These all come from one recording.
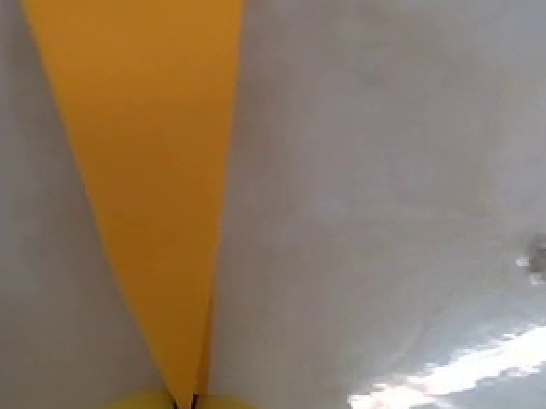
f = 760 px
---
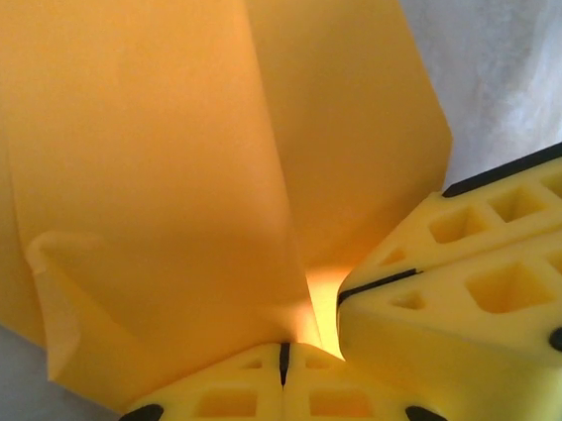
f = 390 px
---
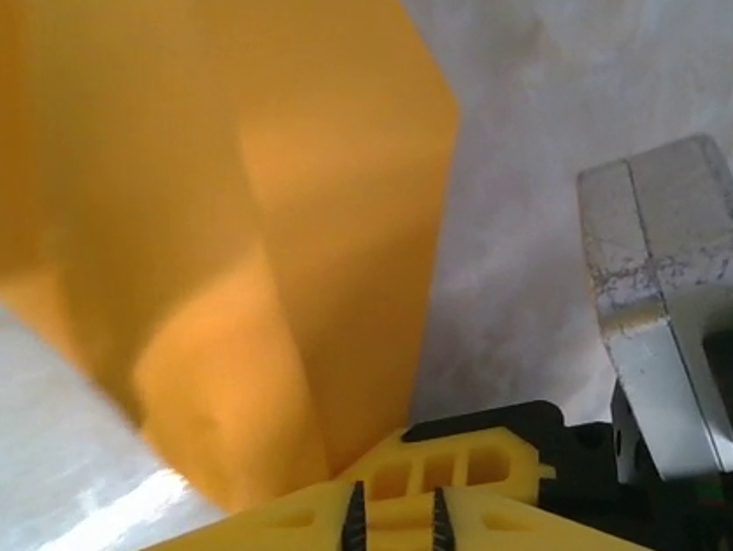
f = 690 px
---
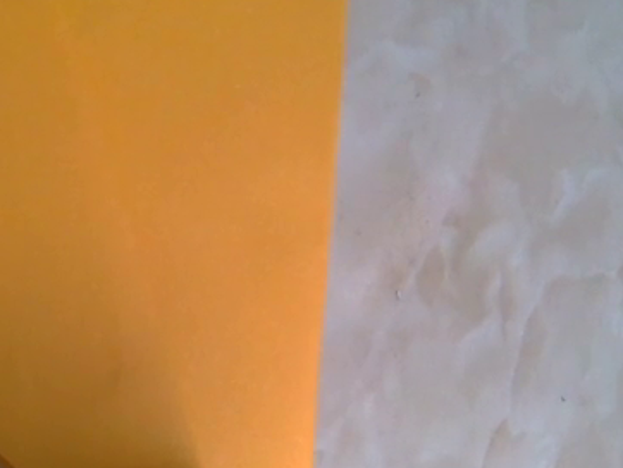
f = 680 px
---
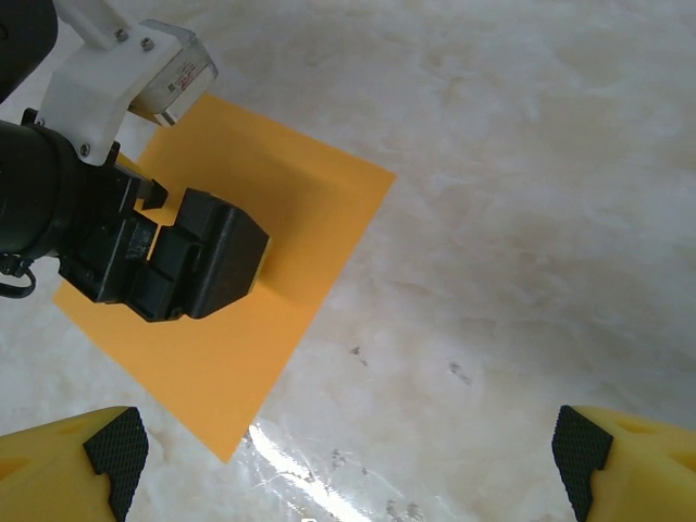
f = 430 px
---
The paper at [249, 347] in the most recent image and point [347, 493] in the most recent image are 99 mm apart.
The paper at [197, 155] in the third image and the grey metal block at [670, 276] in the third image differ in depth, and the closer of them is the grey metal block.
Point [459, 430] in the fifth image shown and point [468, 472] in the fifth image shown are 19 mm apart.
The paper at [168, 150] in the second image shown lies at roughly 64 mm from the camera.
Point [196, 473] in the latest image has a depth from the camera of 251 mm.
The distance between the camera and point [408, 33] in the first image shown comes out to 98 mm.
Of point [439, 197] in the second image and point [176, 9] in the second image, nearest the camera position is point [176, 9] in the second image.
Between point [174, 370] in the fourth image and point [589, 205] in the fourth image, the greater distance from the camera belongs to point [589, 205] in the fourth image.
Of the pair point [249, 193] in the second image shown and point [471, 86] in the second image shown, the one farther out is point [471, 86] in the second image shown.
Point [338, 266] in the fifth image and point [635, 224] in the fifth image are 154 mm apart.
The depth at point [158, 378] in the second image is 71 mm.
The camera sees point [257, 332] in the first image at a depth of 101 mm.
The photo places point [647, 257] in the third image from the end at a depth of 93 mm.
